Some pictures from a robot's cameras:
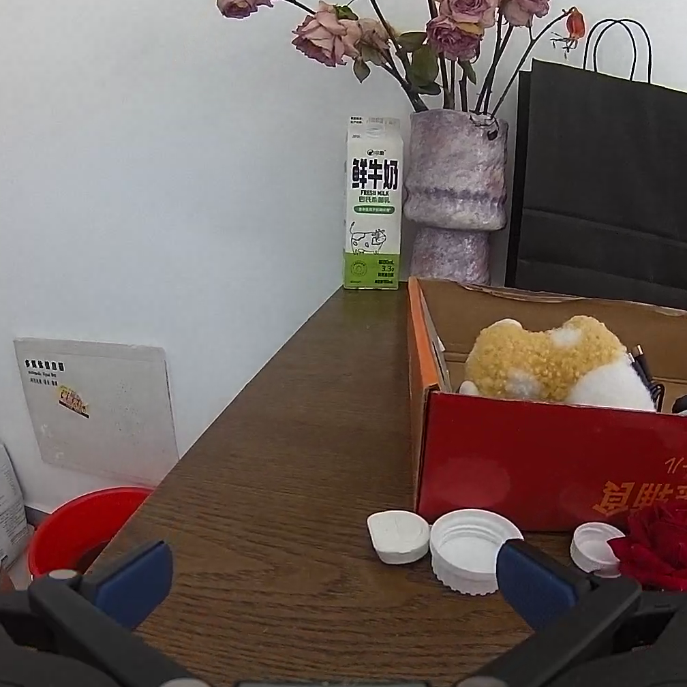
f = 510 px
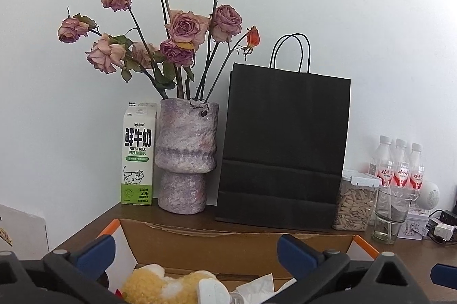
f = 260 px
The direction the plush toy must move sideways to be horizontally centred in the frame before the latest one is left.
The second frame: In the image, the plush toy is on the left.
